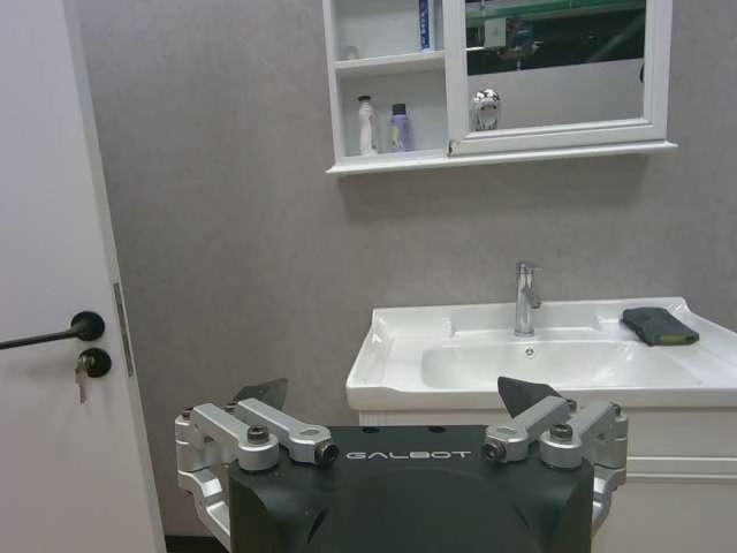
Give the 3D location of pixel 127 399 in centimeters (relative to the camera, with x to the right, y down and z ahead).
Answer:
(-40.1, 19.3, 74.4)

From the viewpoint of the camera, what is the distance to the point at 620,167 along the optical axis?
1.09m

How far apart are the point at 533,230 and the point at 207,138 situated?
865 mm

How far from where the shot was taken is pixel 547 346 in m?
1.06

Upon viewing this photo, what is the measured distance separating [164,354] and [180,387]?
0.11 meters

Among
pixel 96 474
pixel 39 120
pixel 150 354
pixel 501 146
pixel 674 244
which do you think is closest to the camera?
pixel 39 120

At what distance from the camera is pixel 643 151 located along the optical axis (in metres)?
0.97

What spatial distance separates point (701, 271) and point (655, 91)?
46.3 centimetres

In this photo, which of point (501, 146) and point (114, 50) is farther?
point (114, 50)

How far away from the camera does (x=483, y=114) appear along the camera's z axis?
1028 millimetres

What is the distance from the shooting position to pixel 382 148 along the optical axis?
1119 millimetres

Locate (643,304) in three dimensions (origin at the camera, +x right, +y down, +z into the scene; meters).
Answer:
(0.678, 0.056, 1.122)

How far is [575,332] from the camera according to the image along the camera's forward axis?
3.706 ft

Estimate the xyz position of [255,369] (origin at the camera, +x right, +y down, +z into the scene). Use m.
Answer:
(-0.325, 0.245, 1.280)

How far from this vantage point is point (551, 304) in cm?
115.6

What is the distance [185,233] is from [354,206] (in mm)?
463

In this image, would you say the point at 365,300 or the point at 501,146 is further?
the point at 365,300

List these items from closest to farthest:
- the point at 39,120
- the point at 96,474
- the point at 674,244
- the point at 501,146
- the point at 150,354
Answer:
the point at 39,120 → the point at 96,474 → the point at 501,146 → the point at 674,244 → the point at 150,354

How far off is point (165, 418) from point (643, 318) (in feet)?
4.29

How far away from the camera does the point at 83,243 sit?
2.291 feet

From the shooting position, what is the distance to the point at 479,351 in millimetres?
1069

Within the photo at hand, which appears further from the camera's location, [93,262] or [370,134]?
[370,134]

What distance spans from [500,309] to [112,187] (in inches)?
42.15
